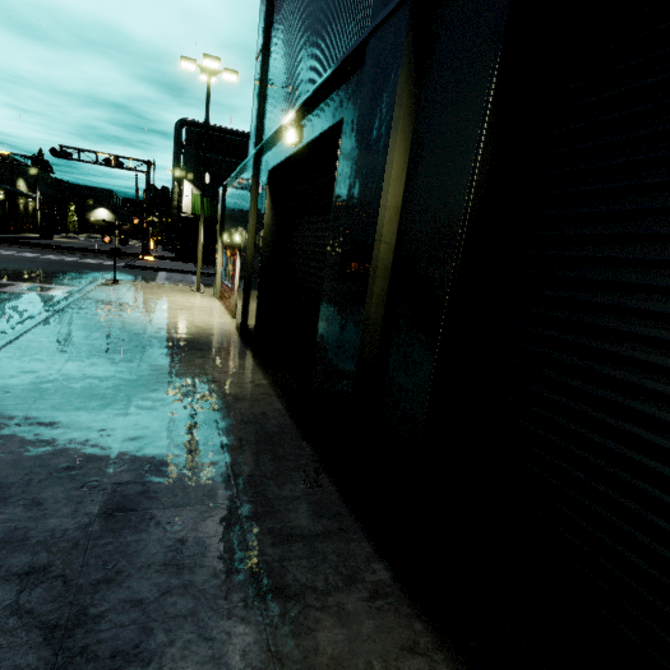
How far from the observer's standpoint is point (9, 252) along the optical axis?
32103 mm

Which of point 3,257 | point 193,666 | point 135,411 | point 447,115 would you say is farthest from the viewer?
point 3,257

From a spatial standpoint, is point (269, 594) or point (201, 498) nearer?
point (269, 594)

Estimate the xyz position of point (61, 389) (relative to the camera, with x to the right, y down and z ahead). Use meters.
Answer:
(-4.28, 0.87, 6.24)

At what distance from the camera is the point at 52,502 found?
144 inches

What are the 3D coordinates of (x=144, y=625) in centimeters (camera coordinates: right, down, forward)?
(-127, 194, 260)

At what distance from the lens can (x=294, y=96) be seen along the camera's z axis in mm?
8254

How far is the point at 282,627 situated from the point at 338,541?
1030 mm

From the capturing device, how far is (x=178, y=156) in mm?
48900

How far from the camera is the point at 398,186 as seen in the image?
4.11 m

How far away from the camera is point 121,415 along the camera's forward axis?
564cm

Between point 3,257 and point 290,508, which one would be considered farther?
point 3,257

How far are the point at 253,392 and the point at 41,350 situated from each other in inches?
179

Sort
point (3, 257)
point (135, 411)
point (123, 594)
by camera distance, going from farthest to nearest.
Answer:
point (3, 257) > point (135, 411) > point (123, 594)

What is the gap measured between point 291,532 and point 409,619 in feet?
4.10

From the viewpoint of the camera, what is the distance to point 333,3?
6363mm

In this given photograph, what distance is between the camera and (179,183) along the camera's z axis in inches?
1890

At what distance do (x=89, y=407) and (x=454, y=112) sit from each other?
19.1 feet

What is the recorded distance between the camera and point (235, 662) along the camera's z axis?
8.03 ft

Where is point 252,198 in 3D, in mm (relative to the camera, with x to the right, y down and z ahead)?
(-2288, -3687, 11246)

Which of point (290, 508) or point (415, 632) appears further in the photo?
point (290, 508)

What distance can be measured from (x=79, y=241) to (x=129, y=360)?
241 ft

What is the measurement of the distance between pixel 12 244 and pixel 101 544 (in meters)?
44.8
